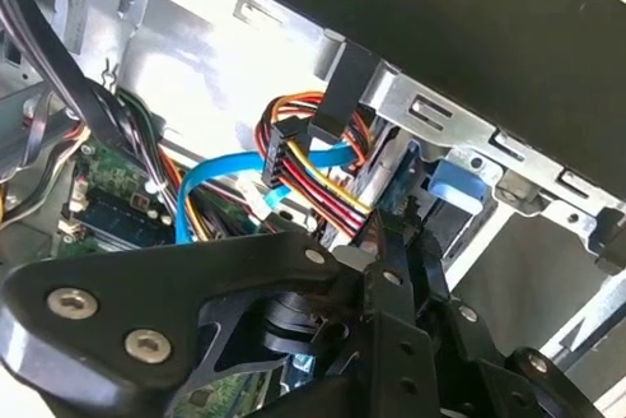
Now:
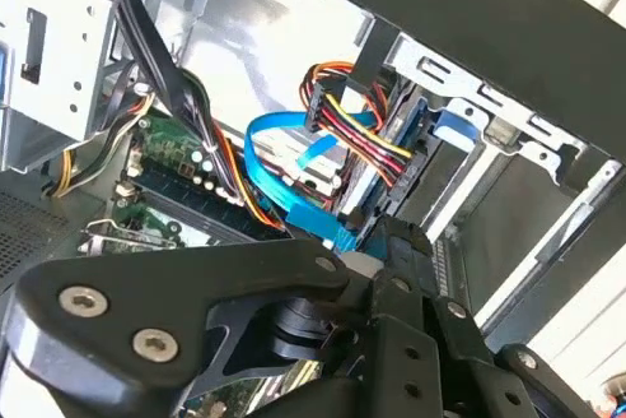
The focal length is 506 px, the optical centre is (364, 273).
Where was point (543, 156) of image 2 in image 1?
[574, 217]
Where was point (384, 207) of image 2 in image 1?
hidden
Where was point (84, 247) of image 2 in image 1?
hidden
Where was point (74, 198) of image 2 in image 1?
[13, 232]
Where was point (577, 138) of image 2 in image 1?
[622, 200]
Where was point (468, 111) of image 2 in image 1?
[476, 162]
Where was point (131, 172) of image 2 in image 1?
[74, 207]
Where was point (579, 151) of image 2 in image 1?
[624, 215]
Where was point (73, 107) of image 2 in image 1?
out of view
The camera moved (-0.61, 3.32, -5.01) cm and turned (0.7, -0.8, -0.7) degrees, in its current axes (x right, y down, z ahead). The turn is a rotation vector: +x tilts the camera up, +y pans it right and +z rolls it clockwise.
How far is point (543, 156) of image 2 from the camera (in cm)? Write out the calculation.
Match in image 1: (574, 217)
Lens distortion: small
Corrected for the turn = (574, 217) rotated by (-0.7, 0.8, 0.7) degrees = (583, 226)
Disparity in y = 226 - 156 = 70 px
Pixels from centre = 226 - 273 = -47 px
Depth = (focal length × move down - pixels from centre × move ahead) / disparity = (506 × 3.32 - (-47) × (-5.01)) / 70 = (1679.92 - 235.47) / 70 = 1444.45 / 70 = 20.6 cm
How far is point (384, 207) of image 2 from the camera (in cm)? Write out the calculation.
Match in image 1: hidden, so can't triangulate
Estimated depth ≈ 22.9 cm
